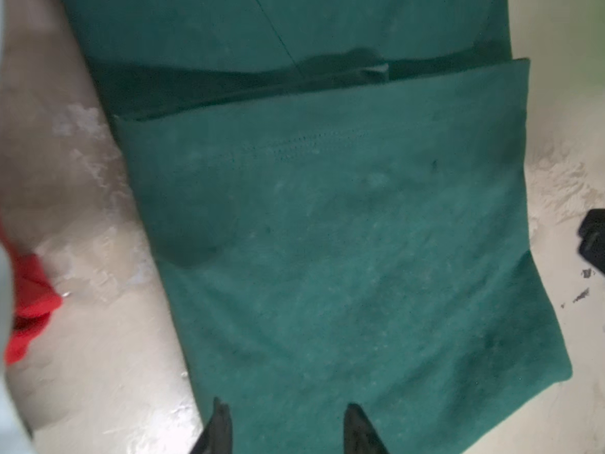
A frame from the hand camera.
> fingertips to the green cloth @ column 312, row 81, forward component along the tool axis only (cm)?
10.3
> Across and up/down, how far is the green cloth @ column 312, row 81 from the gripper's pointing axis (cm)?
1.2 to the right, then 7.1 up
